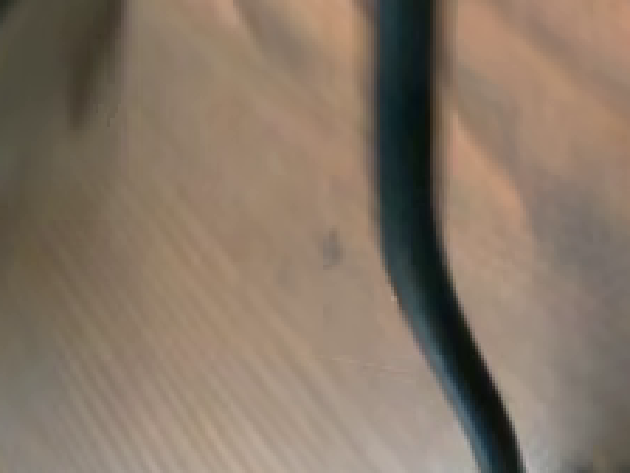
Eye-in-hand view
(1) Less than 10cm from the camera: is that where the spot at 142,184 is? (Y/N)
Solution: N.
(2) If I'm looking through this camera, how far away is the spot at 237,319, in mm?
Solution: 190
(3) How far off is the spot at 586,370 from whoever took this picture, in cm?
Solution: 14.1
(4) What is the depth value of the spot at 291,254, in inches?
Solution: 7.3
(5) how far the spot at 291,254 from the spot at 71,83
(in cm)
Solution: 10.4
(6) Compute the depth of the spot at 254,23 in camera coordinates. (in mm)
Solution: 209
